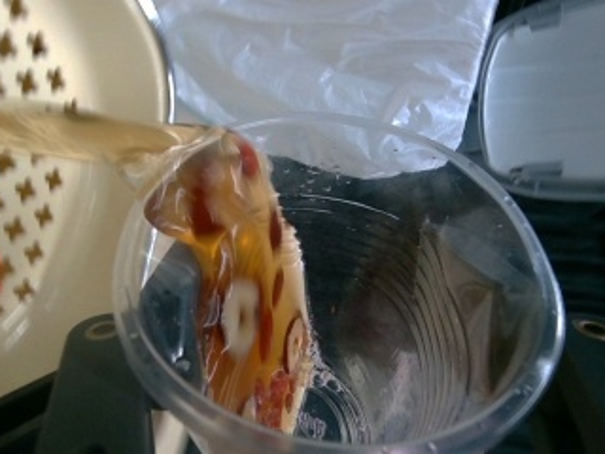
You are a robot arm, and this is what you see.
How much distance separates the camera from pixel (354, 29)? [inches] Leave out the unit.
7.5
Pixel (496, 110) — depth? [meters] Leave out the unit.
0.338
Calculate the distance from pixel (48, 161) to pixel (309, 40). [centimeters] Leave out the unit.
13.3
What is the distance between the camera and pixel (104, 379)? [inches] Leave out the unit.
2.5
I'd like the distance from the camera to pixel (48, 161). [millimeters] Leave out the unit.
125
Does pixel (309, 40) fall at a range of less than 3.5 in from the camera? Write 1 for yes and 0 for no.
0
